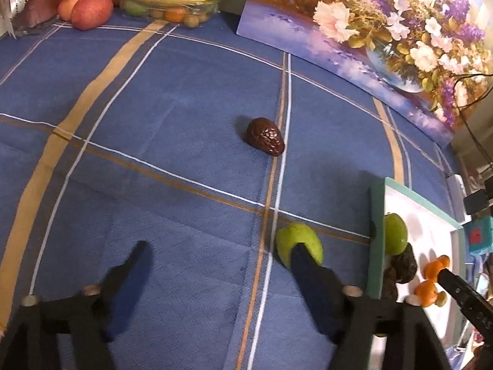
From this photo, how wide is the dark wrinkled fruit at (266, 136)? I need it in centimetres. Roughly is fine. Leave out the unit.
4
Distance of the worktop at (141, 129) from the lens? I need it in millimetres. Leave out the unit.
216
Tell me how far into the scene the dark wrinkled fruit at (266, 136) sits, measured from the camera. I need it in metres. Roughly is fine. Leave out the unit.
0.22
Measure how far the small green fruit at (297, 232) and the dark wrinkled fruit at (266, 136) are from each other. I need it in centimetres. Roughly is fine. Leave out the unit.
10
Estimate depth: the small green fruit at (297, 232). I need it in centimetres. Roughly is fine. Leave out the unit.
17
